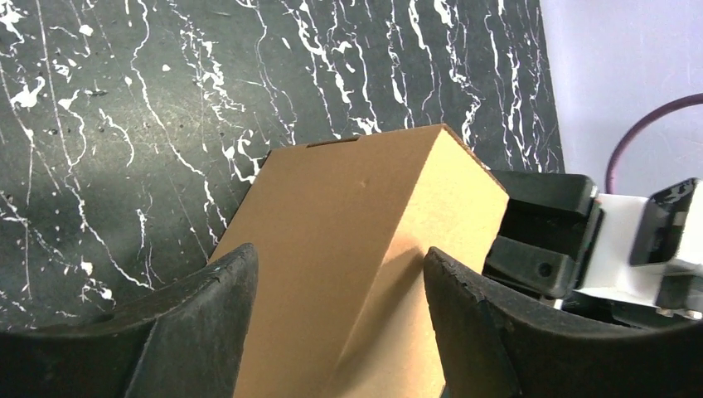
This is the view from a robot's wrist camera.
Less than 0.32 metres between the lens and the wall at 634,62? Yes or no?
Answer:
no
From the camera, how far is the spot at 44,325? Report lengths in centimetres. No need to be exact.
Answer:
22 centimetres
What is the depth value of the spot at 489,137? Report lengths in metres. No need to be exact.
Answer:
0.49 metres
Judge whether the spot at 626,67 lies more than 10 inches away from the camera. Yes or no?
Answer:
yes
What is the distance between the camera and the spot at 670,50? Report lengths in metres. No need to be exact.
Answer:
0.49 metres
